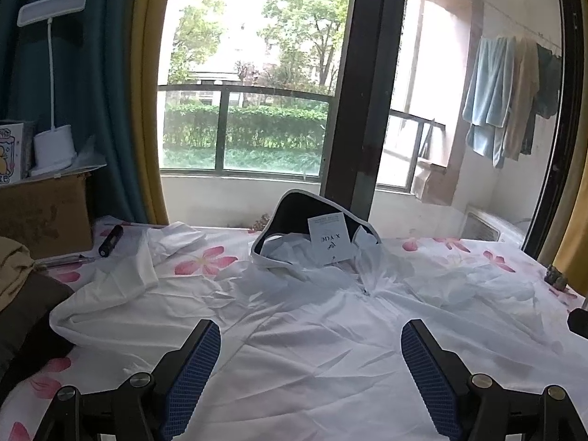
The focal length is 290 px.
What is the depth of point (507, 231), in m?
1.724
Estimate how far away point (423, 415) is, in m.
0.223
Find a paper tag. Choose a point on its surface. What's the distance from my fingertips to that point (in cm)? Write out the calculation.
Where the fingertips would meet: at (311, 320), depth ≈ 13.1 cm
Paper tag: at (327, 240), depth ≈ 47.5 cm
Ahead = object depth - fingertip depth = 47.5 - 13.1 = 34.4 cm
Right of the fingertips ≈ 2.7 cm
Down from the fingertips ≈ -4.3 cm
Total distance = sqrt(ahead^2 + right^2 + down^2) = sqrt(34.4^2 + 2.7^2 + (-4.3)^2) = 34.8 cm
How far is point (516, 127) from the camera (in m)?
1.092
